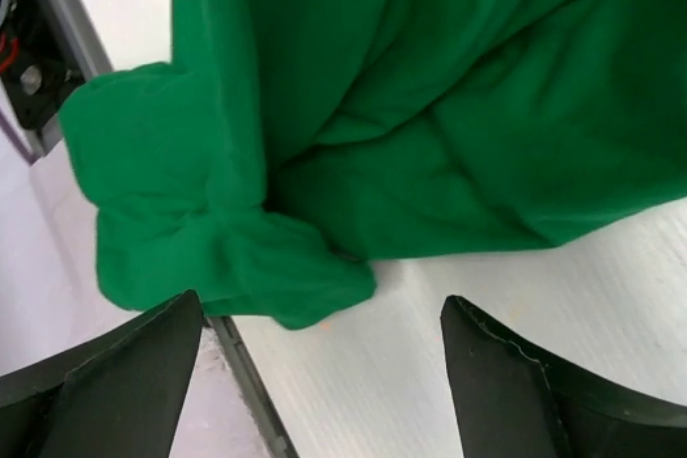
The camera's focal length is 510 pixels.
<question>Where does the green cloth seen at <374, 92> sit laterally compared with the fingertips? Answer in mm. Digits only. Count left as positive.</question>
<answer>-19</answer>
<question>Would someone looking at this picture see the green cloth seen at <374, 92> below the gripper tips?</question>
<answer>no</answer>
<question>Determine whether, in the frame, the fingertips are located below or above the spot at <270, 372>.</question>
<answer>above</answer>
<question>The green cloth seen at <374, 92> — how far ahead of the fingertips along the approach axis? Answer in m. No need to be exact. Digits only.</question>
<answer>0.11</answer>
